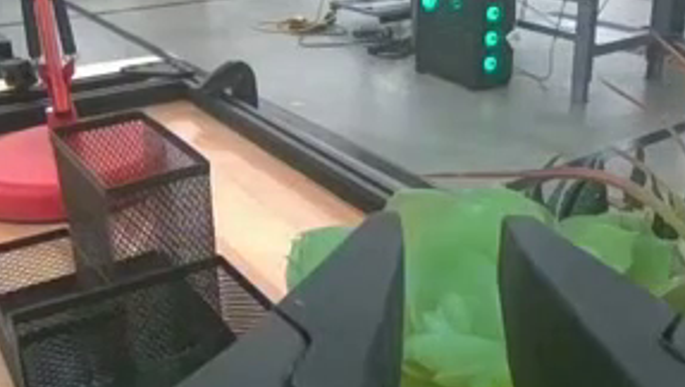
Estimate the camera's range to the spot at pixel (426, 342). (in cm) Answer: 16.3 cm.
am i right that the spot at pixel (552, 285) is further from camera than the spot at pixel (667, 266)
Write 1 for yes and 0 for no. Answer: 0
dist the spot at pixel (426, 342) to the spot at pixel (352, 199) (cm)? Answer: 43.3 cm.
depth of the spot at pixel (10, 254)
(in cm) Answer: 50.8 cm.
